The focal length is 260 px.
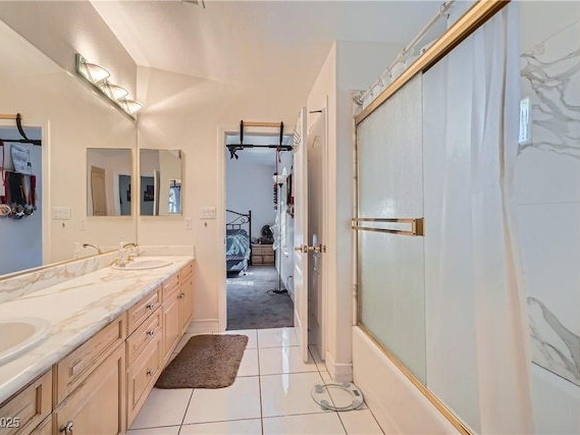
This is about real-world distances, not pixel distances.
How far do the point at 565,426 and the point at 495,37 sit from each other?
1.61m

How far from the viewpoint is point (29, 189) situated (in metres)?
1.31

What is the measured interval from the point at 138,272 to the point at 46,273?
50cm

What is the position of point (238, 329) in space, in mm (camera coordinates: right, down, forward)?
(-551, 1187, 2776)

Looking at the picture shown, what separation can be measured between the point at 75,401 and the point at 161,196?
201cm

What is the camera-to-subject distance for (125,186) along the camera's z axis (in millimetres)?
2479

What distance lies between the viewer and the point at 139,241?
8.57 feet

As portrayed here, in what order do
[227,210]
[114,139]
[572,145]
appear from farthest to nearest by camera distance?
[227,210] → [114,139] → [572,145]

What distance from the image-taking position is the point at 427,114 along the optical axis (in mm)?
1243

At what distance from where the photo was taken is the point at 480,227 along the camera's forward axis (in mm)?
843

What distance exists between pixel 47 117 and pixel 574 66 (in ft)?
8.58

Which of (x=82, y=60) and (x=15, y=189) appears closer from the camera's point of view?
(x=15, y=189)

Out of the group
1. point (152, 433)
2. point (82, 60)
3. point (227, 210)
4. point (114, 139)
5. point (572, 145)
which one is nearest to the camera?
point (572, 145)

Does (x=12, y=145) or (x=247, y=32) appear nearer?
(x=12, y=145)

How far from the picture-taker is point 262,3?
62.8 inches

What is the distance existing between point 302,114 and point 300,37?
20.2 inches

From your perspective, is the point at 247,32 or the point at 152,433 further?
the point at 247,32

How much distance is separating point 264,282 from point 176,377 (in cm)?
281

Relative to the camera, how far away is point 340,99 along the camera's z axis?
6.23 ft

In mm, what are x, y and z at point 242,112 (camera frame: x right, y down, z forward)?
(-489, -1071, 2673)

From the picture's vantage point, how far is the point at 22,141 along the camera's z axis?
130 centimetres

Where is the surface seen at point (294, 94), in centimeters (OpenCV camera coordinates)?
(4, -124, 264)

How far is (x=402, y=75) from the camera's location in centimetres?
137
